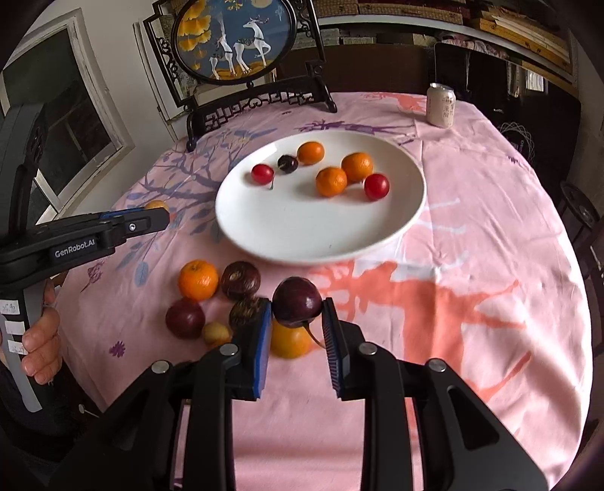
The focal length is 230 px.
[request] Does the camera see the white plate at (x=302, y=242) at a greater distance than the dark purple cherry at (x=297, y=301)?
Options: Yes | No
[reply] Yes
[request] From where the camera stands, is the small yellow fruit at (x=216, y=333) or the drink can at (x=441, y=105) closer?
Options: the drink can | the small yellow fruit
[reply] the small yellow fruit
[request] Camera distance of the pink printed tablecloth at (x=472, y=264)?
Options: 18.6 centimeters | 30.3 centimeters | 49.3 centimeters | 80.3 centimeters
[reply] 18.6 centimeters
